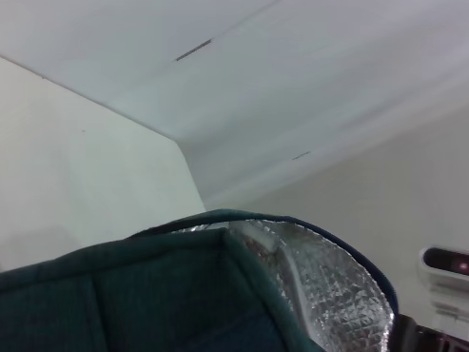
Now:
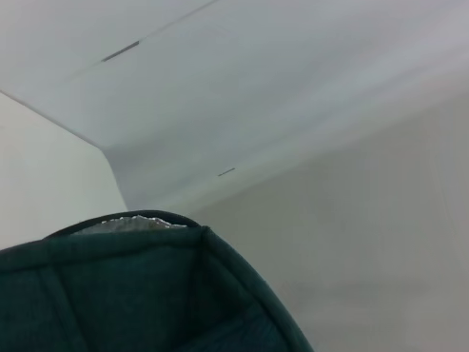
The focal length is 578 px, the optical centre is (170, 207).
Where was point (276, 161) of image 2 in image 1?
[353, 143]
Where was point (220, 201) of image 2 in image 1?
[294, 184]
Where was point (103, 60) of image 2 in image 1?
[176, 59]
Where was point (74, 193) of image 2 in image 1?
[149, 187]
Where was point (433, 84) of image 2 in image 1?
out of view
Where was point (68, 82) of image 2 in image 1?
[143, 81]
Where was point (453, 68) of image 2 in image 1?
out of view
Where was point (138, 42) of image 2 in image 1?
[210, 40]
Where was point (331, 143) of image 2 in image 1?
[412, 123]
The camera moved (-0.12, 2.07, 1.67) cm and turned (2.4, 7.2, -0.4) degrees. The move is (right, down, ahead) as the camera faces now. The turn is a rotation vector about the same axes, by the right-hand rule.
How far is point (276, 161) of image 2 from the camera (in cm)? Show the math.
Match in image 1: (353, 143)
Lens distortion: small
Corrected for the turn = (353, 143) rotated by (-2.4, -7.2, 0.4) degrees = (276, 170)
Disparity in y = 170 - 161 = 9 px, too small to triangulate
Depth by eye ≈ 129.5 cm
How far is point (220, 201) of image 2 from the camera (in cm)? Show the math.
Match in image 1: (294, 184)
Lens distortion: small
Corrected for the turn = (294, 184) rotated by (-2.4, -7.2, 0.4) degrees = (220, 209)
Disparity in y = 209 - 201 = 8 px, too small to triangulate
Depth by eye ≈ 142.8 cm
